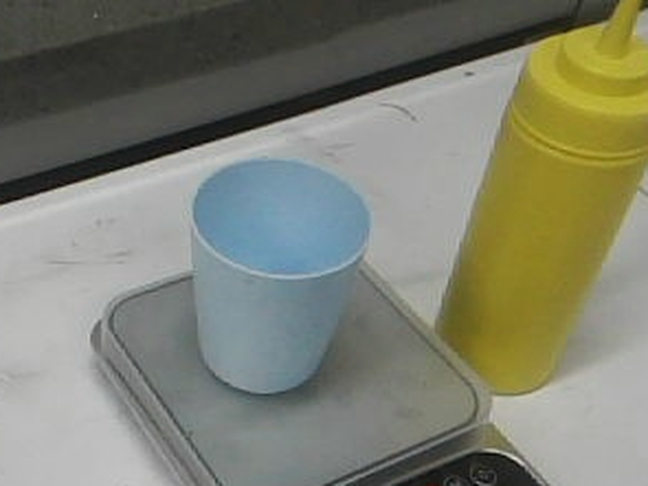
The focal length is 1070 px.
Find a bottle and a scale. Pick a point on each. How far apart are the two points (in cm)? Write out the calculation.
Bottle: pixel (591, 97), depth: about 43.2 cm
Scale: pixel (352, 478), depth: about 45.7 cm
Offset in the image plane: about 17.8 cm
Depth offset = 45.7 - 43.2 = 2.5 cm
Straight-line distance = sqrt(offset in the image plane^2 + depth offset^2) = sqrt(17.8^2 + 2.5^2) = 18.0 cm
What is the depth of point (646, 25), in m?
0.80
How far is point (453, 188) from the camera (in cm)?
65.8
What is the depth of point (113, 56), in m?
0.59
